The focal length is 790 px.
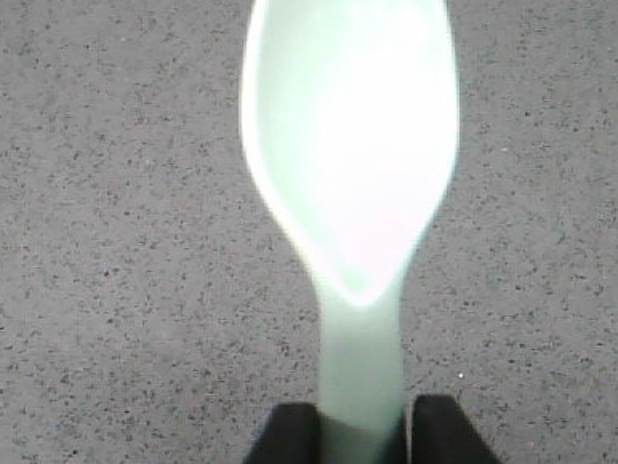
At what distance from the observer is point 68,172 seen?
0.476 m

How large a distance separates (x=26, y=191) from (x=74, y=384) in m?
0.122

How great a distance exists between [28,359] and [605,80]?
1.252 feet

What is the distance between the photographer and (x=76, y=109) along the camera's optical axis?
495 mm

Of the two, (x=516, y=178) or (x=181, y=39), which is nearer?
(x=516, y=178)

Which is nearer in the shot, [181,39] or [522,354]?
[522,354]

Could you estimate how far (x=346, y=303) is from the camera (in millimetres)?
118

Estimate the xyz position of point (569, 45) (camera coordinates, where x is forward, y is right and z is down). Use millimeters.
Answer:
(514, 170, -122)

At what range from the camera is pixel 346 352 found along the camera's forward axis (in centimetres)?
11.7

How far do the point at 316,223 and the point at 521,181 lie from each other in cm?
37.5

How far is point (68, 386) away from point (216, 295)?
3.50 inches

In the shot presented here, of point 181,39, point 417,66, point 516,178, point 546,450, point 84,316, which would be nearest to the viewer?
point 417,66

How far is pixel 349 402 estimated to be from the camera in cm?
11.5

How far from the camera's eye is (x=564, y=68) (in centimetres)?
50.7

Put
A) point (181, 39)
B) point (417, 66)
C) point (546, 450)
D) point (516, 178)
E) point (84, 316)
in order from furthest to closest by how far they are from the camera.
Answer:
point (181, 39) → point (516, 178) → point (84, 316) → point (546, 450) → point (417, 66)

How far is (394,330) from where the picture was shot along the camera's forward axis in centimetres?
11.9

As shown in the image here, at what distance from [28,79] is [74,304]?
0.155 meters

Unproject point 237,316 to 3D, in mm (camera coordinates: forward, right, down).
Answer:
(435, -39, 46)

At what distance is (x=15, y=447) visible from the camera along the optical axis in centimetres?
40.7

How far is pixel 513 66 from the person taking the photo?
19.99 inches

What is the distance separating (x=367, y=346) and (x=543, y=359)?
1.089ft

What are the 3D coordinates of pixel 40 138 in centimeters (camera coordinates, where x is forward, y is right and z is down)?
(48.6, -15.8, -5.5)
